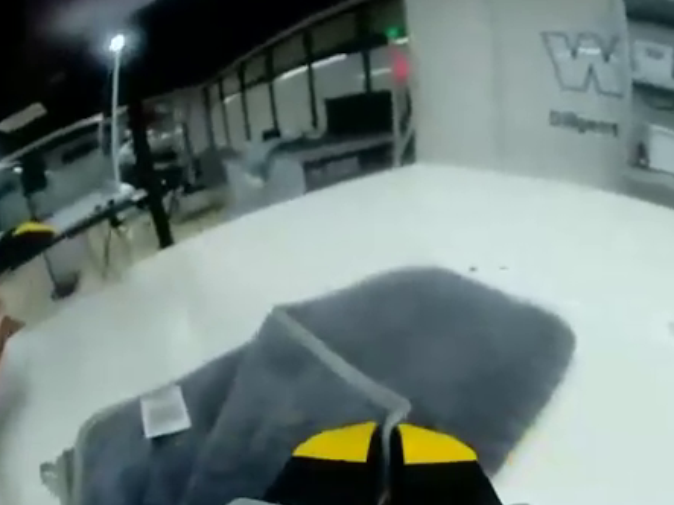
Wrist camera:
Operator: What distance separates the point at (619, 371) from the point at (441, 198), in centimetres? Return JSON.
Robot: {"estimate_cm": 47.7}
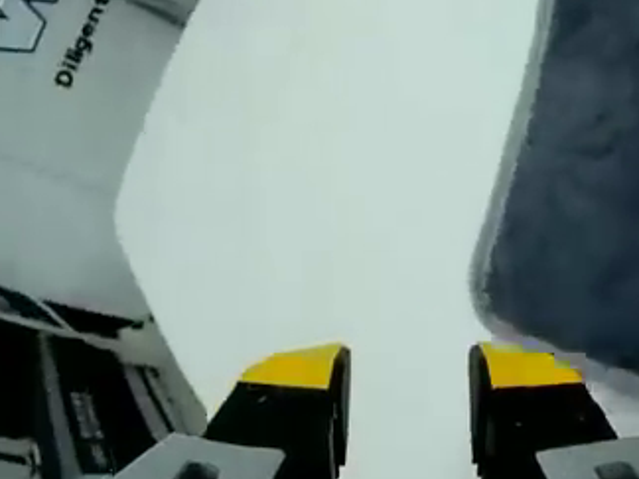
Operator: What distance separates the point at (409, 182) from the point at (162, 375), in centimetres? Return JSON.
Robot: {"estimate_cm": 216.5}
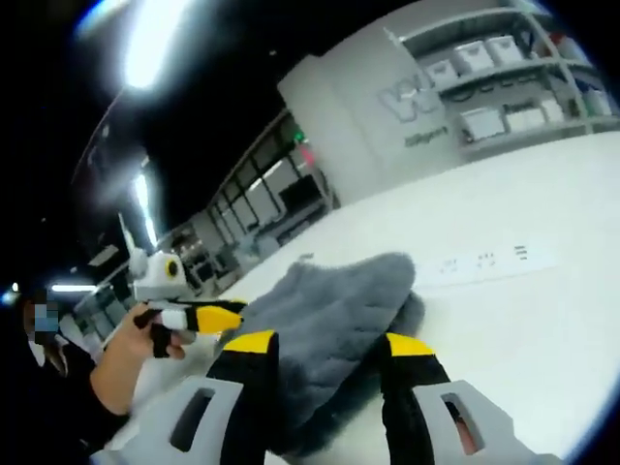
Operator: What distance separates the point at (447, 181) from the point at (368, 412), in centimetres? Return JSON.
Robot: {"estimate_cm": 59.9}
